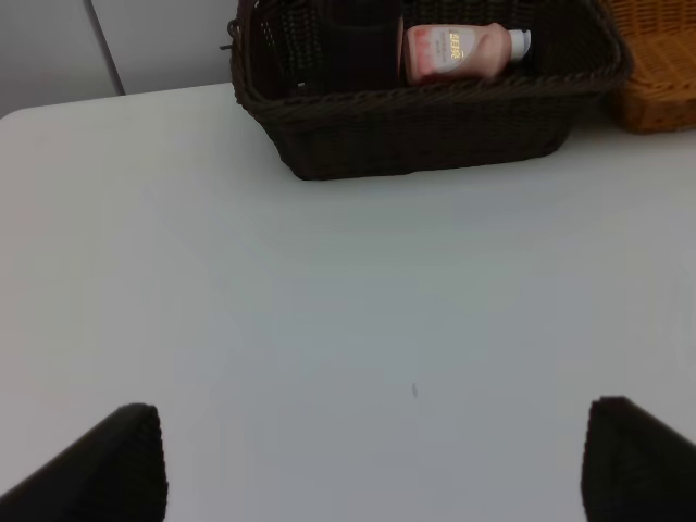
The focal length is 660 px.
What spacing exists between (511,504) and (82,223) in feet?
1.20

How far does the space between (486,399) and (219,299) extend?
0.628ft

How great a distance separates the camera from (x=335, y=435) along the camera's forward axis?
1.281 feet

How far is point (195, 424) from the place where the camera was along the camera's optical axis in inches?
15.69

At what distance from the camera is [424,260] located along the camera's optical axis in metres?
0.48

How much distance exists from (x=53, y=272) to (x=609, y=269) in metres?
0.40

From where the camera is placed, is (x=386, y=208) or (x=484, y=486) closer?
(x=484, y=486)

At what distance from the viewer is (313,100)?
457 millimetres

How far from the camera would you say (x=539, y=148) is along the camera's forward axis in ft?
1.74

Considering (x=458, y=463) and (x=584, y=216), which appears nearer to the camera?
(x=458, y=463)

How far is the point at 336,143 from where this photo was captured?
0.49 meters

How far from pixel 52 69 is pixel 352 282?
379mm

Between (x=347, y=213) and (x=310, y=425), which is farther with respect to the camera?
(x=347, y=213)

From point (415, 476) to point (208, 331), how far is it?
16.6cm

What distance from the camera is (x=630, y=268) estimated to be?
468mm

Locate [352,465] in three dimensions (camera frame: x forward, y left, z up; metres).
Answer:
(0.378, -0.003, -0.119)

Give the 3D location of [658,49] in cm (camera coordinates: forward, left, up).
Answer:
(63.3, -29.5, 19.7)

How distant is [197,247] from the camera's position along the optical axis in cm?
49.4

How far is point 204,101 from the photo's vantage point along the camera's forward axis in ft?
2.01

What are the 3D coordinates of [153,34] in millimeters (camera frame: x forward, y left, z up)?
(619, 179, 207)

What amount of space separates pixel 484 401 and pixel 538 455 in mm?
43
